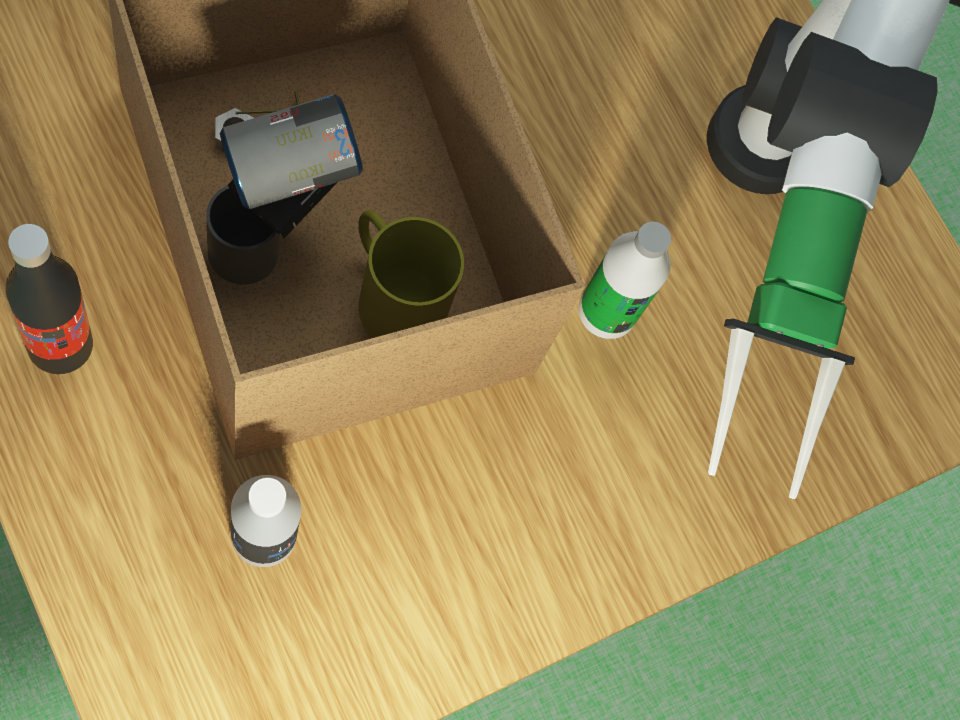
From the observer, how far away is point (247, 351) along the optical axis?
1404 mm

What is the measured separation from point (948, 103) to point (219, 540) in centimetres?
170.6

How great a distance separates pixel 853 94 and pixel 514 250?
1.314 feet

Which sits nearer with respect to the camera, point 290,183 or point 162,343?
point 290,183

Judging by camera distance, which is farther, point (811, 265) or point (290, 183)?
point (290, 183)

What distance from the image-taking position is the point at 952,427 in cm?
149.5

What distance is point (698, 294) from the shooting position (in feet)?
4.927

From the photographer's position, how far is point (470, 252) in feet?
4.839

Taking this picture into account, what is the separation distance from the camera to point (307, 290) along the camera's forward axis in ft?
4.705

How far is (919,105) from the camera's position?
1075 mm

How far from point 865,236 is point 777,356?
175mm

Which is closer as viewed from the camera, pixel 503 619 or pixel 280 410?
pixel 280 410

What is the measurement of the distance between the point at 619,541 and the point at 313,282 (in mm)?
384

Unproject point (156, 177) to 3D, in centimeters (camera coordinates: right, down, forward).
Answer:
(-29.4, -16.6, 135.4)

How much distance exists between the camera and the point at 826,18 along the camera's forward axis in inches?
50.62

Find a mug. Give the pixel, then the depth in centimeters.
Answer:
(239, 233), 143.9 centimeters

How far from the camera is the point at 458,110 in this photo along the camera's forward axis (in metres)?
1.433

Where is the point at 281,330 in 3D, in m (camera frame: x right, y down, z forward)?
(-0.189, -0.028, 1.416)
